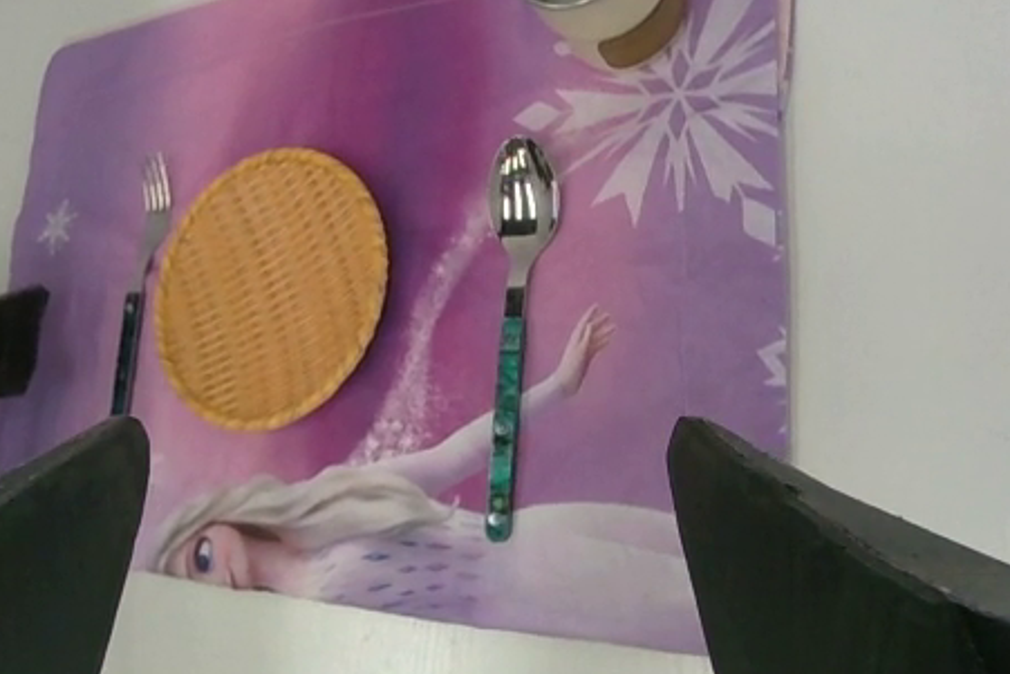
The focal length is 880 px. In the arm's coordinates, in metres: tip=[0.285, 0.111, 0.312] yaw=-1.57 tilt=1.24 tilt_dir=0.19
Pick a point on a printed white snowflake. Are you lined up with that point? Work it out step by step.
Printed white snowflake: pixel (684, 108)
Going straight down, the gripper lands at: (728, 539)
Gap right in the image ~ 0.001 m
Gap up in the image ~ 0.215 m
Image right, in the arm's axes = (cos(yaw), sin(yaw)) = (cos(-1.57), sin(-1.57)) = (0.001, -1.000)
Image up, in the arm's axes = (-sin(yaw), cos(yaw)) = (1.000, 0.001)
Move = gap right * image right + gap up * image up = 0.001 * (0.001, -1.000) + 0.215 * (1.000, 0.001) = (0.215, -0.001) m
Goal = tip + move = (0.285, 0.111) + (0.215, -0.001) = (0.500, 0.110) m
Distance to move = sqrt(0.215**2 + (-0.001)**2) = 0.215 m
Lined up (within 0.02 m)? 0.215 >= 0.02, so no
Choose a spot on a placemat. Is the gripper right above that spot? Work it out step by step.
Placemat: pixel (399, 61)
Going straight down, the gripper lands at: (728, 539)
Gap right in the image ~ -0.168 m
Gap up in the image ~ 0.295 m
Image right, in the arm's axes = (cos(yaw), sin(yaw)) = (cos(-1.57), sin(-1.57)) = (0.001, -1.000)
Image up, in the arm's axes = (-sin(yaw), cos(yaw)) = (1.000, 0.001)
Move = gap right * image right + gap up * image up = -0.168 * (0.001, -1.000) + 0.295 * (1.000, 0.001) = (0.295, 0.168) m
Goal = tip + move = (0.285, 0.111) + (0.295, 0.168) = (0.580, 0.279) m
Distance to move = sqrt(0.295**2 + 0.168**2) = 0.339 m
Lined up (within 0.02 m)? 0.339 >= 0.02, so no
